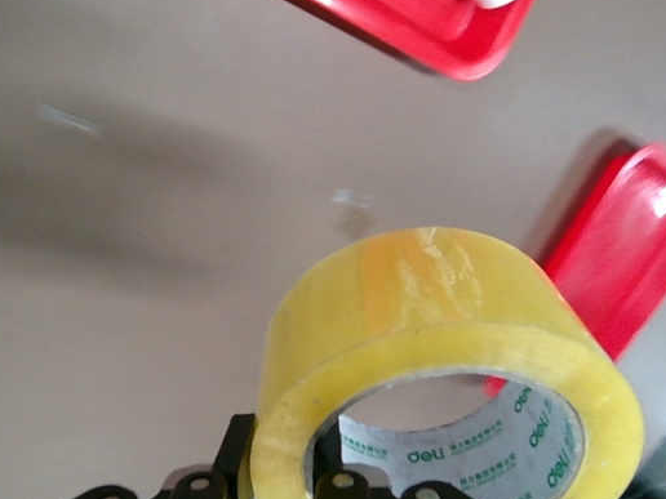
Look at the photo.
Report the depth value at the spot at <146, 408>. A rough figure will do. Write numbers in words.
Forty-two centimetres
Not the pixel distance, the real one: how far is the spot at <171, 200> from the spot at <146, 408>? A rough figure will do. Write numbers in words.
Nineteen centimetres
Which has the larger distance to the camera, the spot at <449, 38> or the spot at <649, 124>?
The spot at <649, 124>
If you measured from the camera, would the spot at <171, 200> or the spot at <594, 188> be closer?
The spot at <171, 200>
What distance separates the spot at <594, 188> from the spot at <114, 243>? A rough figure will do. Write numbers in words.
Forty-eight centimetres
